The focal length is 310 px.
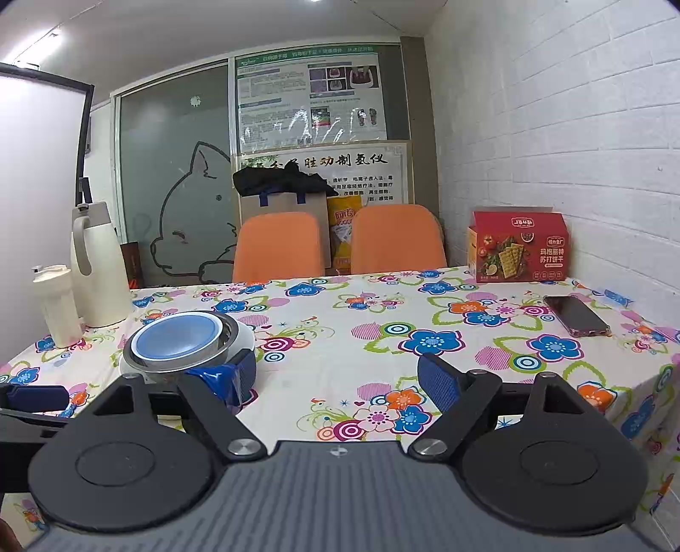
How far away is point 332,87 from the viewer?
147.3cm

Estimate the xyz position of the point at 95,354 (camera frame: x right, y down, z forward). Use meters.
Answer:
(-0.412, 0.130, 0.406)

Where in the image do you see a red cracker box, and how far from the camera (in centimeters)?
(518, 246), 60.9 centimeters

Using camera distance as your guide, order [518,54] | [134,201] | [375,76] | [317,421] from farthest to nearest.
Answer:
[134,201], [375,76], [518,54], [317,421]

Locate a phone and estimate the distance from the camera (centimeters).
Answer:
(576, 314), 41.3 centimeters

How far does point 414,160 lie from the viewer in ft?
5.154

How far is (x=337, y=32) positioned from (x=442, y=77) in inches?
24.35

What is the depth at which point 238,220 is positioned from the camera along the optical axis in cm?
170.5

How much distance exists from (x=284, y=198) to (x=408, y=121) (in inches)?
30.48

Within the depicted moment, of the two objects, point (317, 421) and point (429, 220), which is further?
point (429, 220)

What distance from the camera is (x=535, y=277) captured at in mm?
615

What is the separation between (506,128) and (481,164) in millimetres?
234

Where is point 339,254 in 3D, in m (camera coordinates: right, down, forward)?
(-0.005, -0.112, 1.549)

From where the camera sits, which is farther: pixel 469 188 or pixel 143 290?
pixel 469 188

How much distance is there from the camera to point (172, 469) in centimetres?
4.4

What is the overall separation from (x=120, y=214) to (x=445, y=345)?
2081 millimetres

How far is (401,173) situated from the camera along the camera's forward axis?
1595 millimetres

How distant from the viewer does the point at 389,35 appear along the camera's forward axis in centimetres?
136.1

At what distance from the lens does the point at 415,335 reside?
17.51 inches
